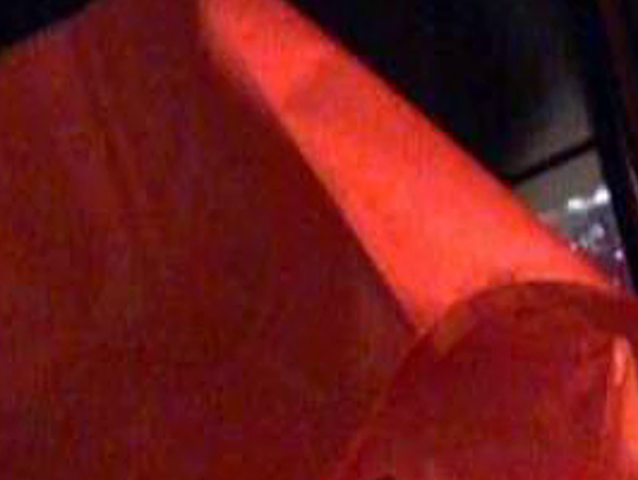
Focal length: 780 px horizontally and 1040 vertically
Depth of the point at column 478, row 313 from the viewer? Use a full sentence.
The range from the camera to the point at column 478, row 313 is 22.8 cm.
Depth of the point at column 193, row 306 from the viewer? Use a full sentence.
The range from the camera to the point at column 193, row 306 is 26.9 cm.
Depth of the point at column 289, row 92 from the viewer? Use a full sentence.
The range from the camera to the point at column 289, row 92 is 24.5 cm.
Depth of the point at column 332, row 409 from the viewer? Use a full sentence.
The range from the camera to the point at column 332, row 409 is 23.7 cm.
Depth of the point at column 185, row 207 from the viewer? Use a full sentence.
The range from the camera to the point at column 185, row 207 is 27.3 cm.
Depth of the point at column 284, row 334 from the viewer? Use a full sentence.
The range from the camera to the point at column 284, row 334 is 25.0 cm.
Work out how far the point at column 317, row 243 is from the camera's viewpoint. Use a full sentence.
From the viewpoint of this photo, the point at column 317, row 243 is 24.3 cm away.
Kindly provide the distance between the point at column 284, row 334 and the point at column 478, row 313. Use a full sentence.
distance from the point at column 284, row 334 to the point at column 478, row 313 is roughly 6.1 cm
